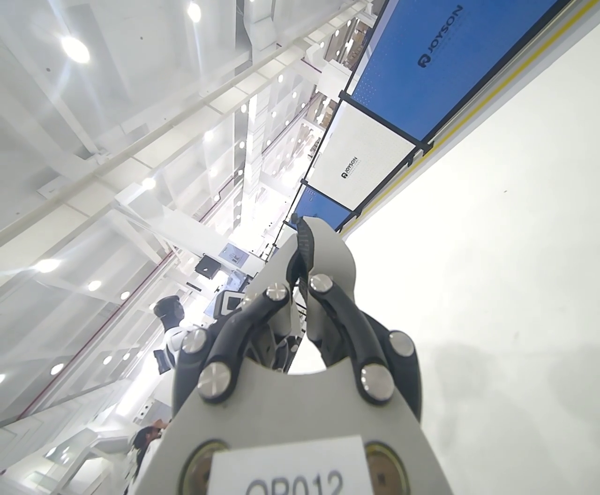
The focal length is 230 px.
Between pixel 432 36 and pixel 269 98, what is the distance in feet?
22.264

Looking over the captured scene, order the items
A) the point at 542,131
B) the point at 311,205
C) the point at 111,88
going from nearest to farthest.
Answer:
the point at 542,131 < the point at 311,205 < the point at 111,88

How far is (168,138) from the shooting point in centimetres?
503.3

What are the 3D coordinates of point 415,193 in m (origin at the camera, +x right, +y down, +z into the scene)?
(0.251, -0.098, 0.477)

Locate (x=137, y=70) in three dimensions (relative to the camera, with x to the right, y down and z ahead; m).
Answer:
(-3.600, -3.584, 4.447)

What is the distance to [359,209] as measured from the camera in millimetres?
3102

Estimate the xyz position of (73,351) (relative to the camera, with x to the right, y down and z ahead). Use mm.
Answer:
(-6089, 3025, 5378)

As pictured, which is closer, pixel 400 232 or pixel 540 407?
pixel 540 407

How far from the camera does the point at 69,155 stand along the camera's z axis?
4.058 metres

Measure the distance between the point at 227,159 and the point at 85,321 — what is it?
608.3 cm

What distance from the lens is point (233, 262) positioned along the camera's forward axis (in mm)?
4861

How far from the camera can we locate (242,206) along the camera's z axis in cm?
773.0

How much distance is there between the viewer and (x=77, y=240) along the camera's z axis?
4460 millimetres

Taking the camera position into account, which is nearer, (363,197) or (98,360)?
(363,197)

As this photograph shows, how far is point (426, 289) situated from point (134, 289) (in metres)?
8.411

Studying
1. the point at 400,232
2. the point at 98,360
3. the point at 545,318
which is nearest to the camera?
the point at 545,318

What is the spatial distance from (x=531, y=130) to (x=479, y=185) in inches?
3.23

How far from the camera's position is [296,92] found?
778.7cm

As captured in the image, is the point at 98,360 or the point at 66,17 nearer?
the point at 66,17

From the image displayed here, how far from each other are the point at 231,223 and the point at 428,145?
692.4 centimetres

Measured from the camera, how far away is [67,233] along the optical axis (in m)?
3.717

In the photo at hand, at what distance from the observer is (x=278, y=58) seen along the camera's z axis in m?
6.853

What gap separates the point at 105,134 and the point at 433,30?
6.142 metres
